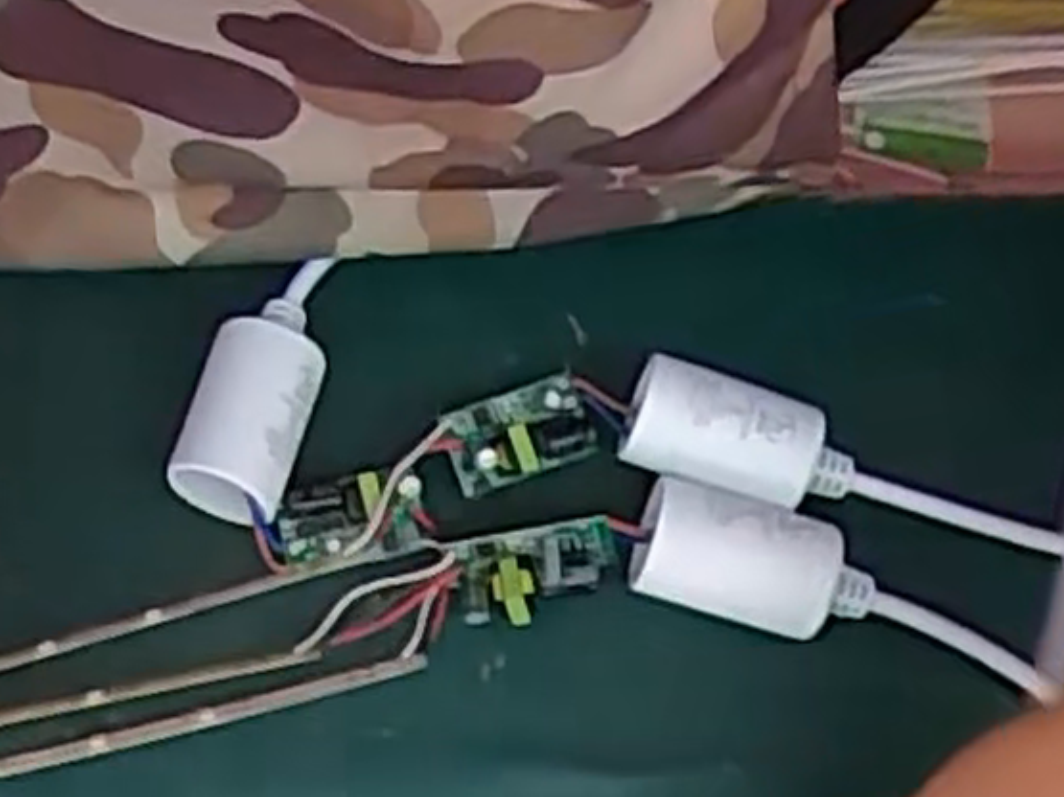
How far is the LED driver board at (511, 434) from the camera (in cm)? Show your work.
Opposite edges: (449, 460), (589, 410)
Physical size: about 3.6 cm
Apparent size = sqrt((589 - 449)^2 + (460 - 410)^2) = 149 px
Focal length: about 1480 px
Distance = focal length * physical size / apparent size = 1480 * 3.6 / 149 = 35.8 cm
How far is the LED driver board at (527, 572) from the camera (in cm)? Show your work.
Opposite edges: (459, 589), (618, 560)
Physical size: about 3.8 cm
Apparent size = sqrt((618 - 459)^2 + (589 - 560)^2) = 162 px
Distance = focal length * physical size / apparent size = 1480 * 3.8 / 162 = 34.7 cm
